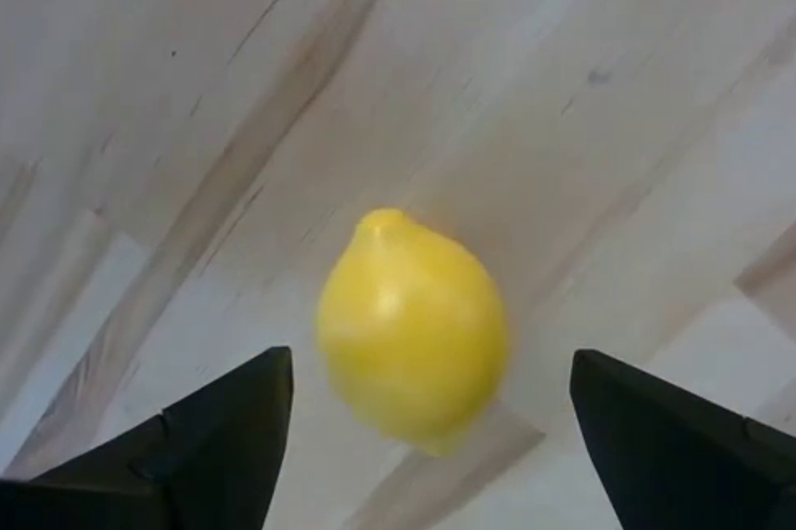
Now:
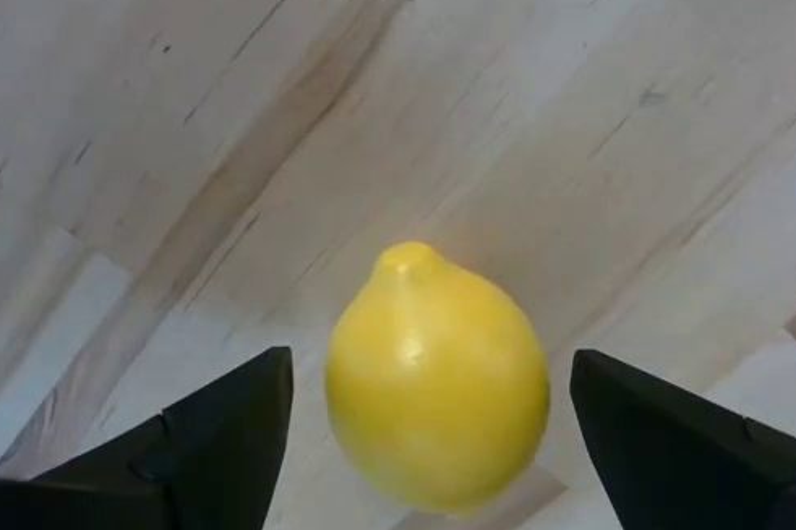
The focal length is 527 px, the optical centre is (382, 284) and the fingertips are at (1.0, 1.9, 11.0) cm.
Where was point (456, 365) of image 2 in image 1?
[427, 315]
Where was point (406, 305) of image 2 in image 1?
[381, 261]
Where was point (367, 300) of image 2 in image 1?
[349, 259]
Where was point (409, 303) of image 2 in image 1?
[384, 259]
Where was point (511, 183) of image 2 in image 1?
[478, 156]
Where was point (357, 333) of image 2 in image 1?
[339, 289]
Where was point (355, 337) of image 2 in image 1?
[337, 294]
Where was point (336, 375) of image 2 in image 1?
[324, 330]
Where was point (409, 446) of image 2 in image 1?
[390, 386]
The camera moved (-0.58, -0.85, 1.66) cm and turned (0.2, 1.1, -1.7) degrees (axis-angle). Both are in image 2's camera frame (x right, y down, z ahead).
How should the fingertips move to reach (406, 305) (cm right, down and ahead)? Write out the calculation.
In image 1: (381, 261)
Lens distortion: small
With the camera's turn undone = (381, 261) rotated by (-0.2, -1.1, 1.7) degrees = (372, 263)
Shift in y = 263 - 305 = -42 px
Pixels from centre = 263 - 284 = -21 px
Depth = (focal length × move down - pixels from centre × move ahead) / shift = (527 × (-0.85) - (-21) × 1.66) / (-42) = (-447.95 - (-34.86)) / (-42) = -413.09 / (-42) = 9.8 cm
Right of the camera = (x - centre x) × depth / focal length = (406 - 382) × 9.8 / 527 = 0.4 cm
Down from the camera = (y - centre y) × depth / focal length = (305 - 284) × 9.8 / 527 = 0.4 cm
Offset = (right, down, depth) - fingertips = (0.4, 0.4, 9.8) - (1.0, 1.9, 11.0) = (-0.6, -1.5, -1.2) cm
If I closed now, would that point be between the fingertips? no
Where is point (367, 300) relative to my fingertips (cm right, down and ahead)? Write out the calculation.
In image 1: (349, 259)
Lens distortion: small
With the camera's turn undone = (349, 259) rotated by (-0.2, -1.1, 1.7) degrees = (340, 260)
Shift in y = 260 - 300 = -40 px
Pixels from centre = 260 - 284 = -24 px
Depth = (focal length × move down - pixels from centre × move ahead) / shift = (527 × (-0.85) - (-24) × 1.66) / (-40) = (-447.95 - (-39.84)) / (-40) = -408.11 / (-40) = 10.2 cm
Right of the camera = (x - centre x) × depth / focal length = (367 - 382) × 10.2 / 527 = -0.3 cm
Down from the camera = (y - centre y) × depth / focal length = (300 - 284) × 10.2 / 527 = 0.3 cm
Offset = (right, down, depth) - fingertips = (-0.3, 0.3, 10.2) - (1.0, 1.9, 11.0) = (-1.3, -1.6, -0.8) cm
If I closed now, would that point be between the fingertips? maybe
